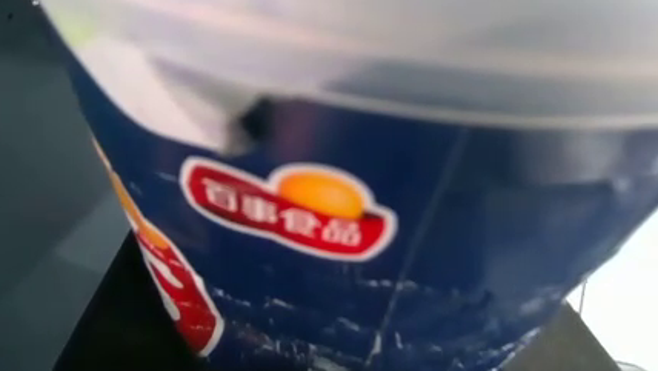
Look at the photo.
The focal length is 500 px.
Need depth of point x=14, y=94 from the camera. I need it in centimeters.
Approximately 34.5 cm
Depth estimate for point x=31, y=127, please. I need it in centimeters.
Approximately 33.5 cm
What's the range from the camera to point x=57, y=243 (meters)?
Approximately 0.296 m
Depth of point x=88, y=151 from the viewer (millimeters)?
Approximately 337 mm
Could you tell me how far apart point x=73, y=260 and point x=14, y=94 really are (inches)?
Approximately 5.7 in
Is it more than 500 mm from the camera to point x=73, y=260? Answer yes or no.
No
